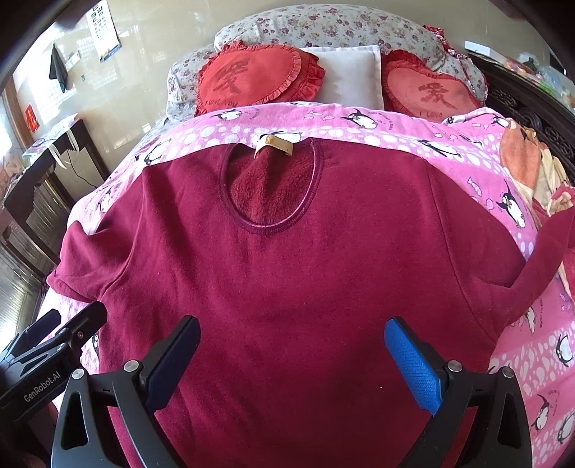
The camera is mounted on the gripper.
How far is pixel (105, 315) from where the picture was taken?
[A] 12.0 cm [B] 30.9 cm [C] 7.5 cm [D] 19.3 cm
[A]
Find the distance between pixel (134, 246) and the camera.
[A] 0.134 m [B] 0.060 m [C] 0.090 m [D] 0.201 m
[D]
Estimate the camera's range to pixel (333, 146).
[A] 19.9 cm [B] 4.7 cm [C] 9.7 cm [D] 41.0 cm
[A]
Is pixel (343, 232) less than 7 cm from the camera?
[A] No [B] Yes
[A]
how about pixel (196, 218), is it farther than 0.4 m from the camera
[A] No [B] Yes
[A]
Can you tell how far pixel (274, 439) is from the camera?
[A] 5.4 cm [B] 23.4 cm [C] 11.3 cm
[C]
